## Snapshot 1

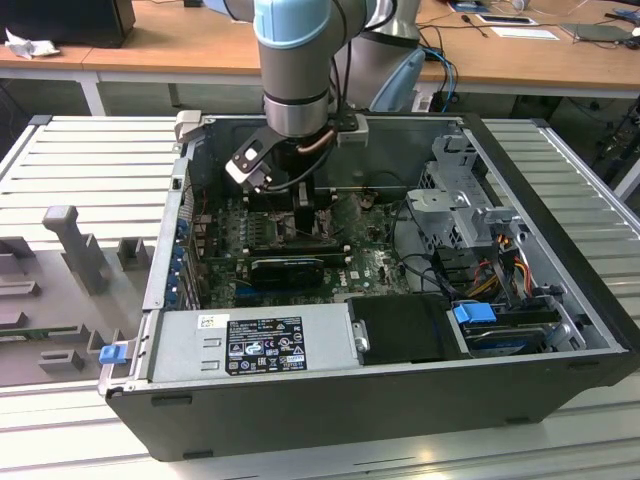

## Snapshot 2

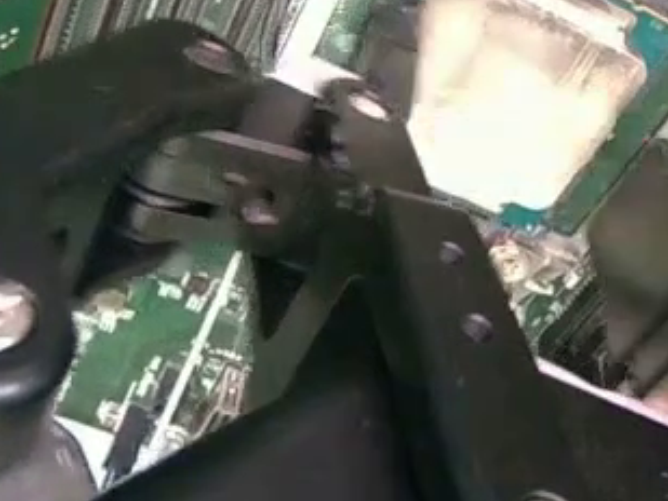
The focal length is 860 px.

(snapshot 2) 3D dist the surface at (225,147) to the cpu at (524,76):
6.9 cm
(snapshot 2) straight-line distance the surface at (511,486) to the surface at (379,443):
1.2 cm
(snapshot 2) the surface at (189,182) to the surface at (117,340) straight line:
12.5 cm
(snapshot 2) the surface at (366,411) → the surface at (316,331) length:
2.4 cm
